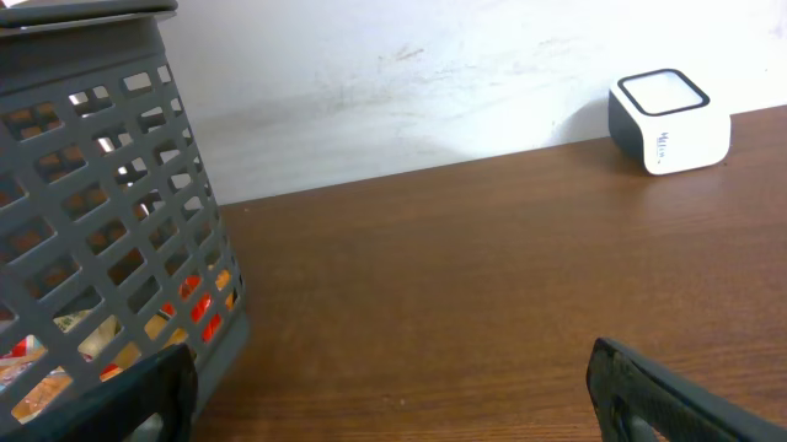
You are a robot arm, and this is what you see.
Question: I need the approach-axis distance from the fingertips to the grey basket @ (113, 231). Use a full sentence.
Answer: The approach depth from the fingertips to the grey basket @ (113, 231) is about 15.6 cm.

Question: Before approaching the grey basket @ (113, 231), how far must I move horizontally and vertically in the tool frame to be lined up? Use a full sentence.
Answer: The alignment correction needed for the grey basket @ (113, 231) in the gripper frame is 18.2 cm left and 4.6 cm down.

